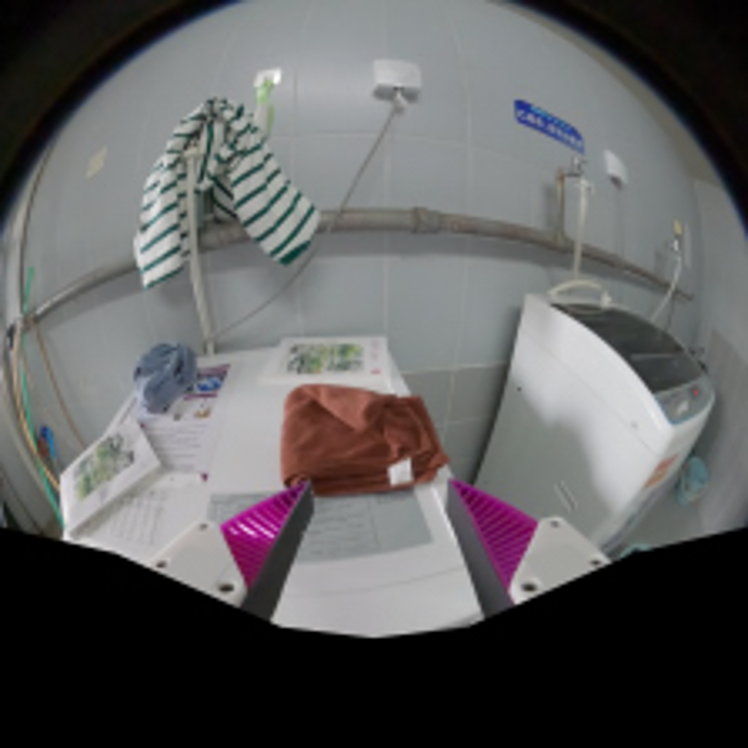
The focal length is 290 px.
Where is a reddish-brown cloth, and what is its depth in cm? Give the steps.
Position in the image: (342, 439)
Edge pixels: (282, 440), (439, 440)
Size in pixels = 439 - 282 = 157 px
Actual size ~ 19.3 cm
Distance = focal length * actual size / size in pixels = 290 * 19.3 / 157 = 35.6 cm
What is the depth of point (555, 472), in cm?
52.5
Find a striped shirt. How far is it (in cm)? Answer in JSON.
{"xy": [238, 175], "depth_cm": 32.7}
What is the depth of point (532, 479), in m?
0.614
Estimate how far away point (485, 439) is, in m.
0.987
